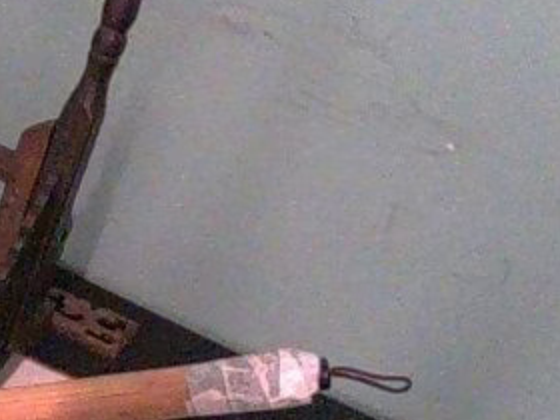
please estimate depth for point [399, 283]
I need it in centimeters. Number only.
42.8

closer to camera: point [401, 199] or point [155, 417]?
point [155, 417]

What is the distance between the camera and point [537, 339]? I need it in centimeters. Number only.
42.7

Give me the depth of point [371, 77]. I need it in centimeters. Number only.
39.5

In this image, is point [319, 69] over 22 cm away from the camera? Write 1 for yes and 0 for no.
1

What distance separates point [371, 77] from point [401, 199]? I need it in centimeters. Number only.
6.4

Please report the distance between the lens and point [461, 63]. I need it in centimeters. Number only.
38.7

